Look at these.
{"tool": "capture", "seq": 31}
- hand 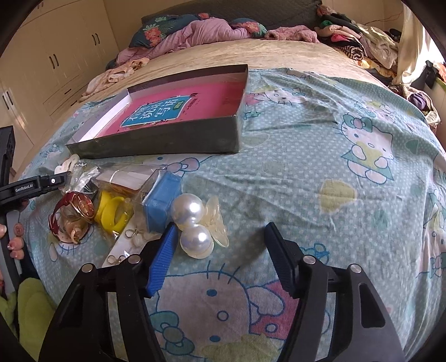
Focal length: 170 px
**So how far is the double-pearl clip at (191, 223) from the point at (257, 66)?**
0.466 meters

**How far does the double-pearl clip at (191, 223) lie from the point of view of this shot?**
0.108 meters

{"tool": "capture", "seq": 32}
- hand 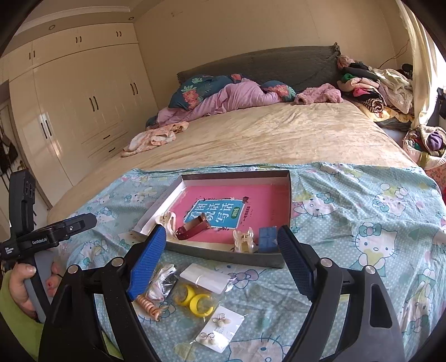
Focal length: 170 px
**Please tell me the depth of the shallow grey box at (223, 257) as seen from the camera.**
0.248 meters

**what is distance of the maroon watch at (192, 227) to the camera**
0.306 meters

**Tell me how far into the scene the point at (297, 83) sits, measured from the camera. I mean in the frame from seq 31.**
0.255 meters

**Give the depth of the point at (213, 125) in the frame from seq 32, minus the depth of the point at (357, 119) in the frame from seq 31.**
0.957 meters

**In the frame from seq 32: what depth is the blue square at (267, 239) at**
0.247 meters

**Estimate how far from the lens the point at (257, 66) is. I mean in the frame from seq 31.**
0.390 meters

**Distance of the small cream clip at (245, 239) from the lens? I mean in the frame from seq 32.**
0.257 meters

